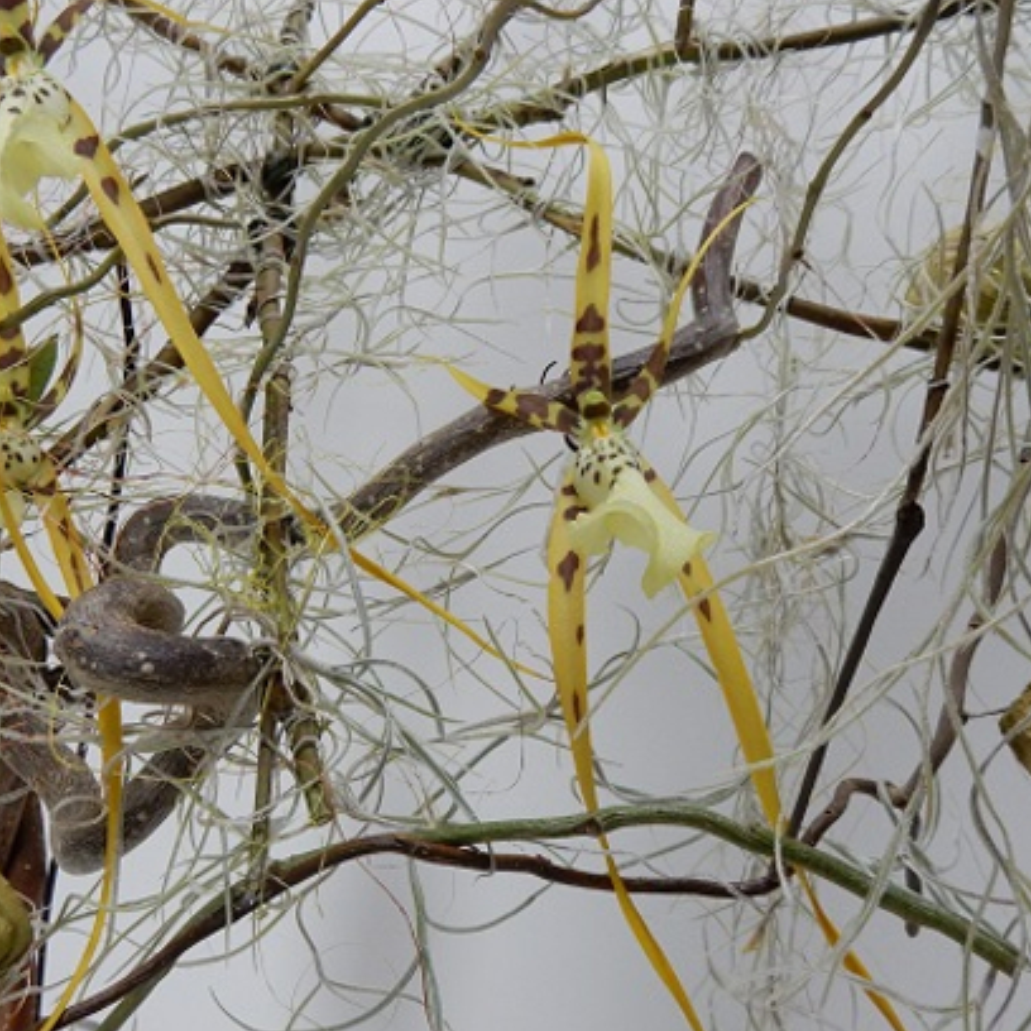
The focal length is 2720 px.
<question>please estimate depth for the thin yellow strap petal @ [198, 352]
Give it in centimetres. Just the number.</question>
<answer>53.2</answer>
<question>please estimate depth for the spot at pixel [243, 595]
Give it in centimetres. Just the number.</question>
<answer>61.9</answer>
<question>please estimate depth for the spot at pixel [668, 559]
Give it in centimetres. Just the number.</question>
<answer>55.8</answer>
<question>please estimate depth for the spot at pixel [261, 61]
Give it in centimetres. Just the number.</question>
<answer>68.0</answer>
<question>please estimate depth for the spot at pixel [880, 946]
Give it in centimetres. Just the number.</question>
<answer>82.3</answer>
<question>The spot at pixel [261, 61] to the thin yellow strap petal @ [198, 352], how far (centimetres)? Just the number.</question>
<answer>16.9</answer>
